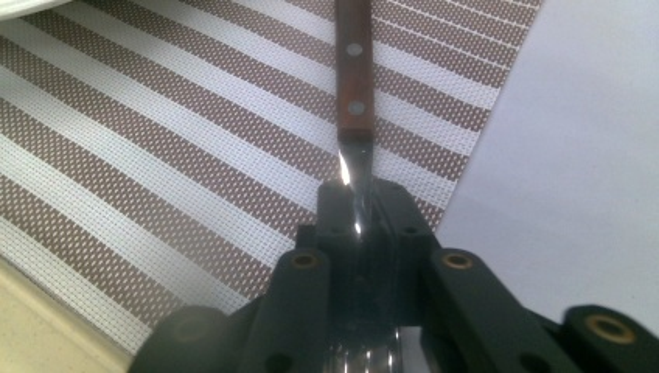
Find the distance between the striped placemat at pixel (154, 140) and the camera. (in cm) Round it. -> 13 centimeters
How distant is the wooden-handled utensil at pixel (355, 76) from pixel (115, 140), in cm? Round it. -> 9 centimeters
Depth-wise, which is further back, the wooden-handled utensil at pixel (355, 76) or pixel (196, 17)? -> Pixel (196, 17)
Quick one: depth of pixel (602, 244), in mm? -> 108 millimeters
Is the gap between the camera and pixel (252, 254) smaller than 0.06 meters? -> No
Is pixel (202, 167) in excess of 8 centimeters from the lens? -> Yes
